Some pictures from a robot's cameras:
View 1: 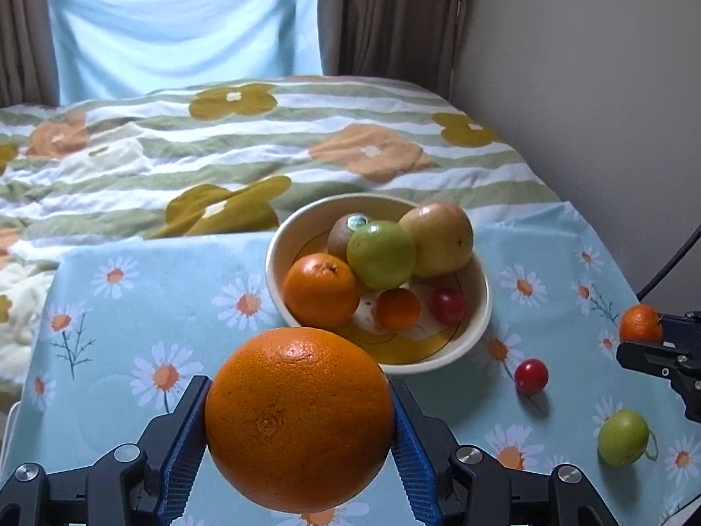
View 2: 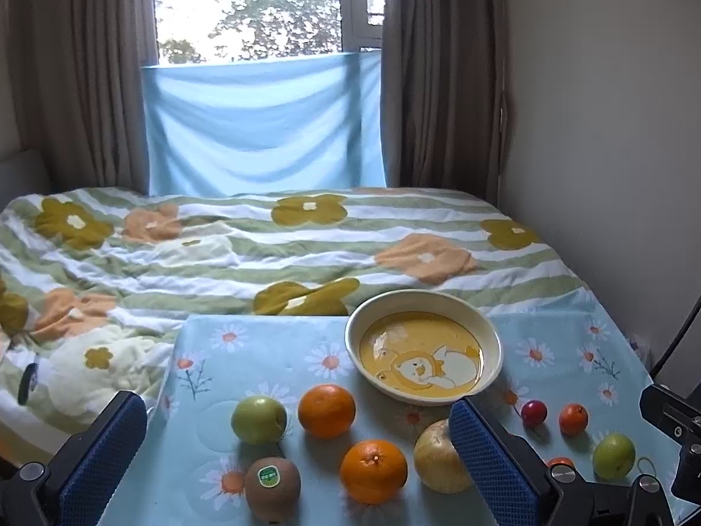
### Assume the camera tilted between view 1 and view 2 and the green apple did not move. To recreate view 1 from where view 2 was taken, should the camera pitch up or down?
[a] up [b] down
b

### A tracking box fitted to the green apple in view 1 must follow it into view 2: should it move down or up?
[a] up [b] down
b

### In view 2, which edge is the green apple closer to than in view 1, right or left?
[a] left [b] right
a

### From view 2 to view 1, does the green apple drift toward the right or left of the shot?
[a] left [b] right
b

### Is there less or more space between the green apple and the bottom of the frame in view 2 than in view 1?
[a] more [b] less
b

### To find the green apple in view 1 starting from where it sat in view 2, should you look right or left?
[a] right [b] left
a

